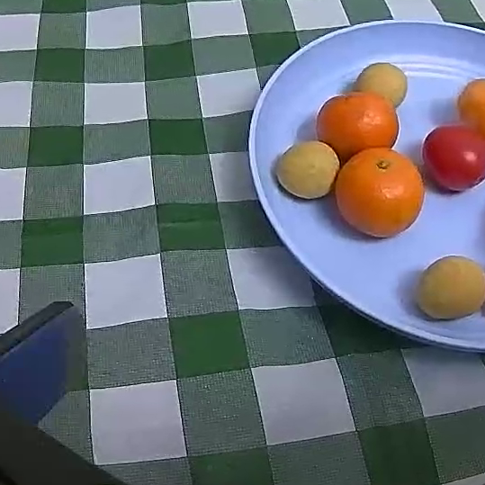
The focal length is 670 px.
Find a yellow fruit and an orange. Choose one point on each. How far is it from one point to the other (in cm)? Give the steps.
Yellow fruit: at (453, 284), depth: about 26.1 cm
Orange: at (378, 186), depth: about 28.2 cm
Gap in the image plane: about 4.8 cm
Depth gap = 28.2 - 26.1 = 2.1 cm
Total distance = sqrt(gap in the image plane^2 + depth gap^2) = sqrt(4.8^2 + 2.1^2) = 5.2 cm
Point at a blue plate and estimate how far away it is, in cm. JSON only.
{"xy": [372, 276], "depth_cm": 28.0}
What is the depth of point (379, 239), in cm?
29.3
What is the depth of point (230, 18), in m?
0.391
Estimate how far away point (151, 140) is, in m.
0.324
